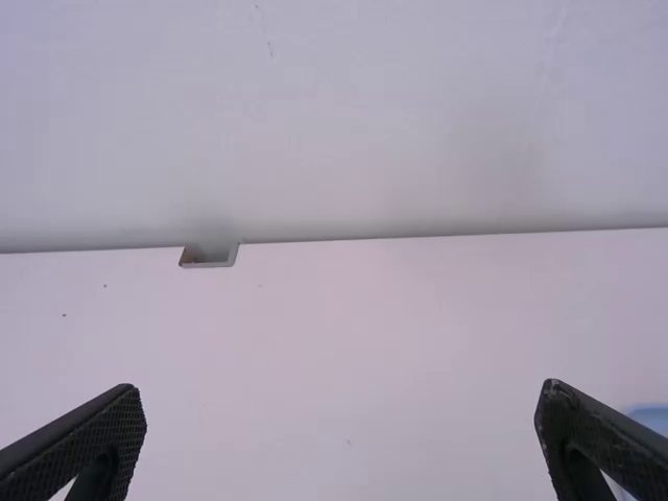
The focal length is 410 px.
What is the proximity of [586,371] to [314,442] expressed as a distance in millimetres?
226

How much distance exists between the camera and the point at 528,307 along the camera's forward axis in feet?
1.22

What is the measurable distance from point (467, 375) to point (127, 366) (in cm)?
30.8

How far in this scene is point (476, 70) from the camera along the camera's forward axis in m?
0.32

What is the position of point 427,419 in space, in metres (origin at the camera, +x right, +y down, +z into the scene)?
(0.072, 0.129, 0.320)

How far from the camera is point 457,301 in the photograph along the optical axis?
1.266 ft

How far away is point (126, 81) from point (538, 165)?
1.225 feet

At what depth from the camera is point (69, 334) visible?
1.357 ft

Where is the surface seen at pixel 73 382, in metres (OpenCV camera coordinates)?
(-0.244, 0.119, 0.378)

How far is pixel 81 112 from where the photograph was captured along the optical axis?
367 mm

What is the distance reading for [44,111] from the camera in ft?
1.21

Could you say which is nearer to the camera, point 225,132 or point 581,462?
point 581,462

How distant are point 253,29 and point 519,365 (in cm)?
33.9

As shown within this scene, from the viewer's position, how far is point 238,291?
1.391 ft

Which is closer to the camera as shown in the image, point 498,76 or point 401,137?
point 498,76

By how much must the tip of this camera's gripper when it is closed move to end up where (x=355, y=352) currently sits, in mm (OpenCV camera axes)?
(17, 51, 269)

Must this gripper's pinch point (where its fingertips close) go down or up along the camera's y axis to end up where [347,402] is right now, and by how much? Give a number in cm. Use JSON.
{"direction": "down", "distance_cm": 8.6}

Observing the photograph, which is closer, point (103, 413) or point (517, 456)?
point (103, 413)

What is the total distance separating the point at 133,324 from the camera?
1.355 ft

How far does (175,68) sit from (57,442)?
331 millimetres

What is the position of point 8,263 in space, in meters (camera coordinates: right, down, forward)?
(-0.398, 0.010, 0.493)

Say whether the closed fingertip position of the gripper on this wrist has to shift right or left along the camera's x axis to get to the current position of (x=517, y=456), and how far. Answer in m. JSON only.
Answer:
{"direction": "right", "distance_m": 0.132}

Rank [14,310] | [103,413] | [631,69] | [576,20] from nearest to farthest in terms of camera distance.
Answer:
1. [103,413]
2. [576,20]
3. [631,69]
4. [14,310]

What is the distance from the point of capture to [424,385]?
337 mm

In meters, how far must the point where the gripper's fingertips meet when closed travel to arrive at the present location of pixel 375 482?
0.24

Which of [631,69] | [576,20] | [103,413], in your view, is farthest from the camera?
[631,69]

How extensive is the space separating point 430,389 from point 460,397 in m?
0.02
